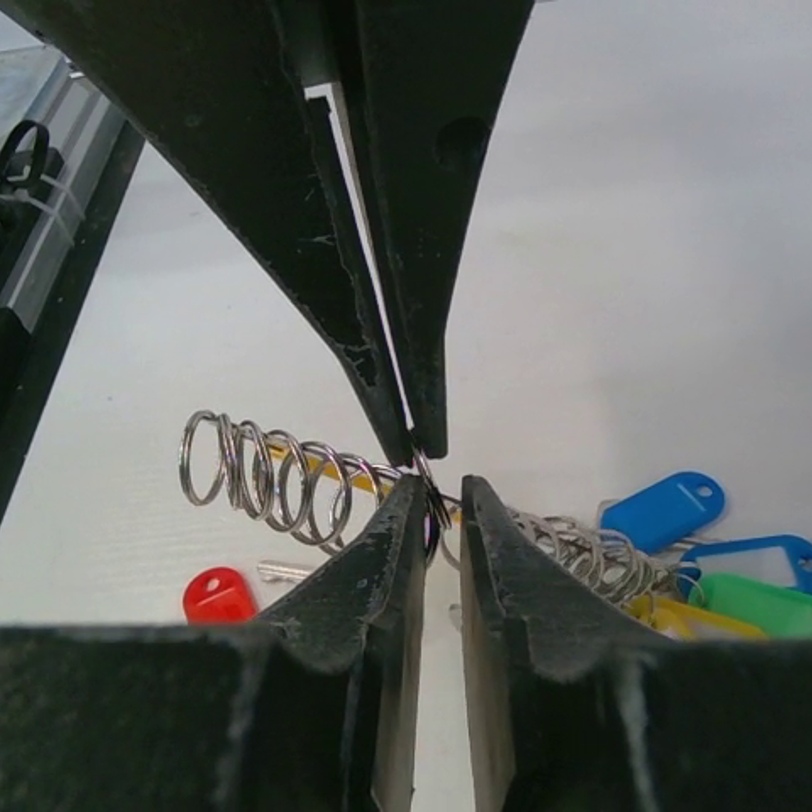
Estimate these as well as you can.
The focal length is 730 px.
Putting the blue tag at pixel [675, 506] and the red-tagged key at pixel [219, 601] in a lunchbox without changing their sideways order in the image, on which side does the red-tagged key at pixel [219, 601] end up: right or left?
left
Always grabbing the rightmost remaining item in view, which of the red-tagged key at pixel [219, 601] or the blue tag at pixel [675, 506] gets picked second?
the red-tagged key
